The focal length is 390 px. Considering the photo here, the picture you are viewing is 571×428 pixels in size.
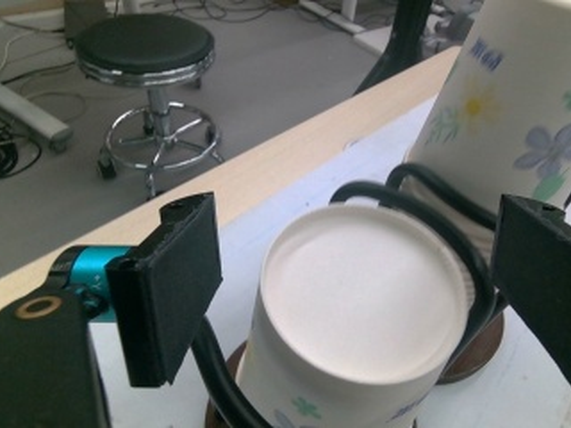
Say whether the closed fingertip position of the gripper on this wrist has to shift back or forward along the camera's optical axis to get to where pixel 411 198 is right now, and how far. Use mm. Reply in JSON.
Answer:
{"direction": "forward", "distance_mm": 20}

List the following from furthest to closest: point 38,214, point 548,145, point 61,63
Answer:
point 61,63 → point 38,214 → point 548,145

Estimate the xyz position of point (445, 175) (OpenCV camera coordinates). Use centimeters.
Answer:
(6.2, -1.5, 14.5)

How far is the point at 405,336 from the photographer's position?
87 millimetres

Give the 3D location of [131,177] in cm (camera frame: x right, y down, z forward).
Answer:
(-46.9, -11.2, 123.3)

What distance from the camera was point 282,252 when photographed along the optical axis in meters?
0.102

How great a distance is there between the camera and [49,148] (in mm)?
1304

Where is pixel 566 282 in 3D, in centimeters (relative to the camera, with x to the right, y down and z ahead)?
(5.6, 1.4, 7.2)

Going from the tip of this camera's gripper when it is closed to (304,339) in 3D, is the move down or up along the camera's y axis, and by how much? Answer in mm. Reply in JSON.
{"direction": "down", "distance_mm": 20}

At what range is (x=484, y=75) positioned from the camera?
123mm

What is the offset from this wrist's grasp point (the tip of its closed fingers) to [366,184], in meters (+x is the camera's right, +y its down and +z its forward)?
(0.010, -0.018, 0.030)

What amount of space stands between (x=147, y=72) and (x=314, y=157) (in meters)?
0.643

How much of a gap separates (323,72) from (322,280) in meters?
1.786

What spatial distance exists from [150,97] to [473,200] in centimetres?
107.5

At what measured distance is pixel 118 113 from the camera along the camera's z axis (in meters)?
1.455

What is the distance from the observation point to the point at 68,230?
3.579 ft

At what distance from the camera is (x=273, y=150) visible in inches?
15.22

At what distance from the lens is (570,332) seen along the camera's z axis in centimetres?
7.1

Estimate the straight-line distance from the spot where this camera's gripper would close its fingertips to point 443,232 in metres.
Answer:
0.037

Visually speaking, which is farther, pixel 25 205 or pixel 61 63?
pixel 61 63

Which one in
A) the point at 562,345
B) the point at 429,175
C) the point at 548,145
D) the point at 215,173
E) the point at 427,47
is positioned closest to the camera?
the point at 562,345

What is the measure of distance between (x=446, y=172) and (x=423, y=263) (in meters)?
0.057

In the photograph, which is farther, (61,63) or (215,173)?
(61,63)

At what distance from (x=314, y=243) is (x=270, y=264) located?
0.014m

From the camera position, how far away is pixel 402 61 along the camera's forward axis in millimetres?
1301

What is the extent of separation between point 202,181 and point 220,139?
3.415 ft

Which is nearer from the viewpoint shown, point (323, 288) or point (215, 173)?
point (323, 288)
